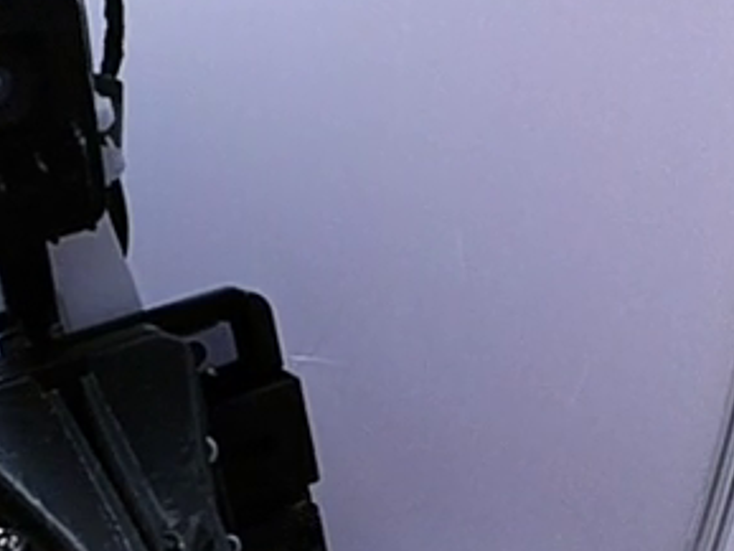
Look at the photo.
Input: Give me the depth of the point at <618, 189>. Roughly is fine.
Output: About 31 in
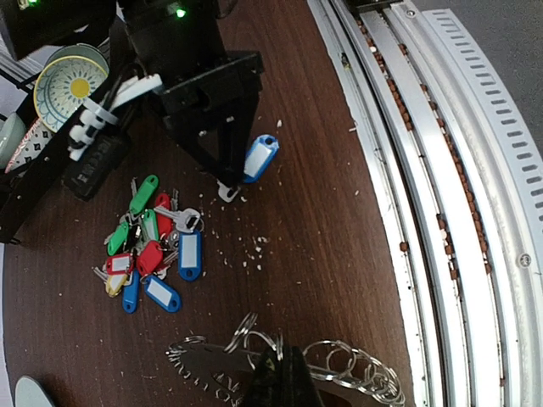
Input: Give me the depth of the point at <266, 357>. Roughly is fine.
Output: About 3 in
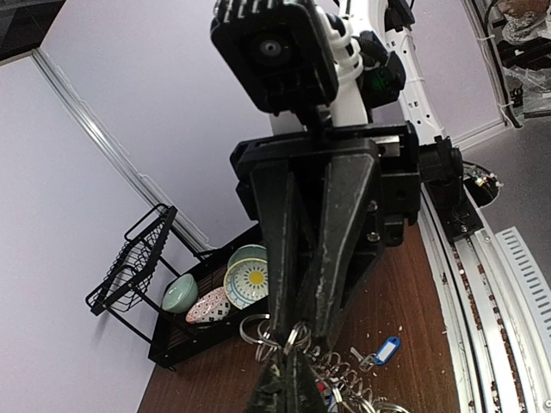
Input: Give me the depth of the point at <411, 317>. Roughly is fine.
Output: About 15 in
